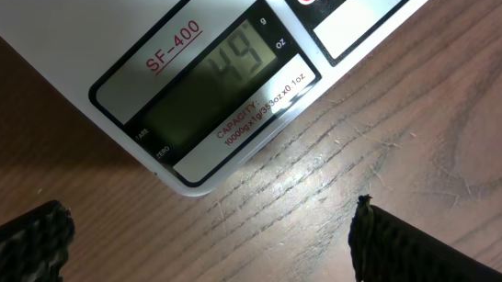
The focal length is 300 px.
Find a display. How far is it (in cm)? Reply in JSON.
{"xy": [221, 81], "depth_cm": 10.8}
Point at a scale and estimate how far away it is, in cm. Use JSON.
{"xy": [191, 43], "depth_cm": 10.3}
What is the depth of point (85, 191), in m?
0.132
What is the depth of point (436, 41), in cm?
13.2
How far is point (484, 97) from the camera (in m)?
0.140
